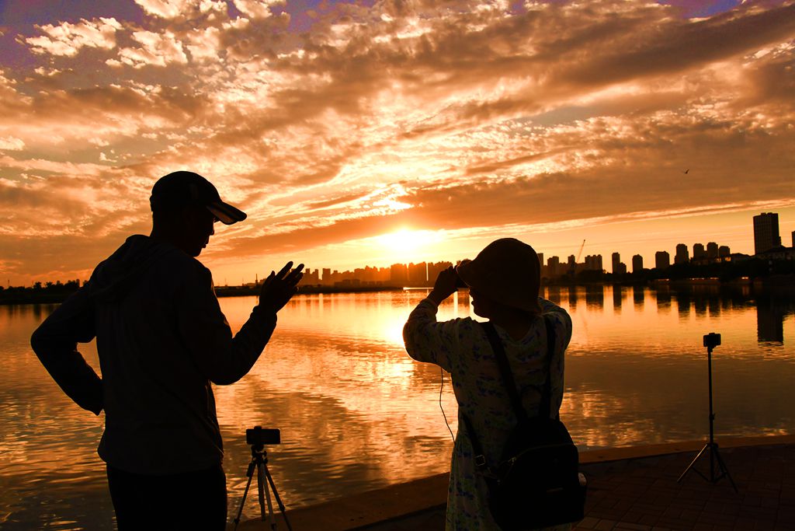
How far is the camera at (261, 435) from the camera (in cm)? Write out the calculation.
Edge pixels: (245, 435), (280, 435)
Actual size: about 24.6 cm
Apparent size = 280 - 245 = 35 px
Focal length: about 600 px
Distance = focal length * actual size / apparent size = 600 * 24.6 / 35 = 421.7 cm
